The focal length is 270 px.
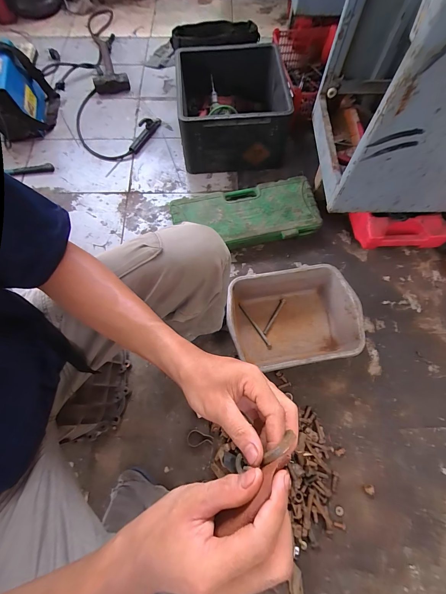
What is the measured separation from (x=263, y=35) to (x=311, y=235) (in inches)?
45.02

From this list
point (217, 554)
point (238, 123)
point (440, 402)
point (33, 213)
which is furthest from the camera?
point (238, 123)

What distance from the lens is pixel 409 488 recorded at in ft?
2.205

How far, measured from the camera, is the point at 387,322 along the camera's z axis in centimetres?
83.6

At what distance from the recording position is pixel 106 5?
133.4 centimetres

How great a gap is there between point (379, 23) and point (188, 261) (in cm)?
85.2

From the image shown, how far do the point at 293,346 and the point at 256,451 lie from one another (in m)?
0.615

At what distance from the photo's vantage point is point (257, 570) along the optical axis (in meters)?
0.174

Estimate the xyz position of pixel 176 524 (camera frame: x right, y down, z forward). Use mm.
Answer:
(-34, 166, 195)

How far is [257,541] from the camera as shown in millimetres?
169

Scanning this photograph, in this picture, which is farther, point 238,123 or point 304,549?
point 238,123

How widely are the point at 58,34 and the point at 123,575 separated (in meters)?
1.880

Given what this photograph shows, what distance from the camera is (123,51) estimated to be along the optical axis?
1215 mm

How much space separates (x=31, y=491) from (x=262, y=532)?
12.83 inches

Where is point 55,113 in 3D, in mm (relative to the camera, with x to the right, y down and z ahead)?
(-686, -753, 1108)

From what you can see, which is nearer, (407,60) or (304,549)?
(407,60)

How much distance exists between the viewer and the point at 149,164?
1052 mm

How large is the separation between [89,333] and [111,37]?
1536 millimetres

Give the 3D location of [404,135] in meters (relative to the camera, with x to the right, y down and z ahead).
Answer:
(0.365, -0.326, 0.543)

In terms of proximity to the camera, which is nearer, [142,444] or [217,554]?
[217,554]

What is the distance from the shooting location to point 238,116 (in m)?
0.849

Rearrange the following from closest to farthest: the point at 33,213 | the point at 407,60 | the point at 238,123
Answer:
the point at 33,213 < the point at 407,60 < the point at 238,123

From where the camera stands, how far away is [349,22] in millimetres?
661
